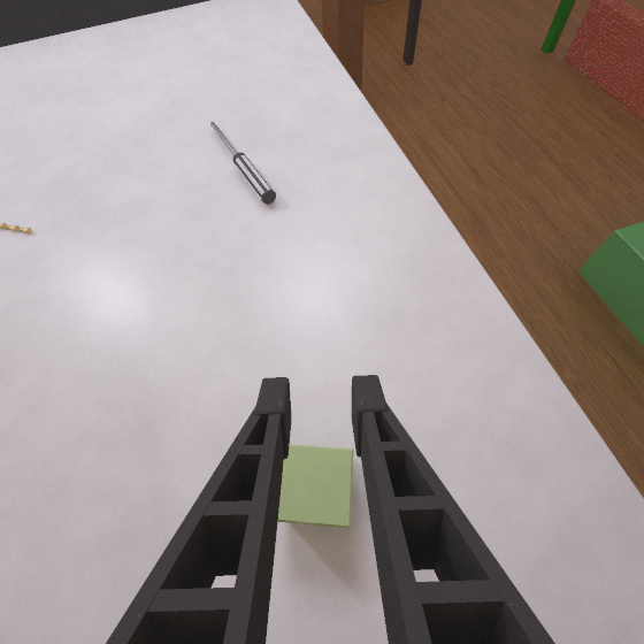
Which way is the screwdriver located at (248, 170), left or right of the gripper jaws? left
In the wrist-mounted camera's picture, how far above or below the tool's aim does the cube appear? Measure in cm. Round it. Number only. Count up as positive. -9
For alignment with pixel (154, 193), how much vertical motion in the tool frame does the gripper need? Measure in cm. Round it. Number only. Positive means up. 4
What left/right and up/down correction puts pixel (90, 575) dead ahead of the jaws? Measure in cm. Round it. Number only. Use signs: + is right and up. [-14, -16]
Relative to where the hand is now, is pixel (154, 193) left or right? left
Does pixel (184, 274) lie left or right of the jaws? left
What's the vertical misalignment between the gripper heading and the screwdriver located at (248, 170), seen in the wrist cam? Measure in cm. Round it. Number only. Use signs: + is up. 6
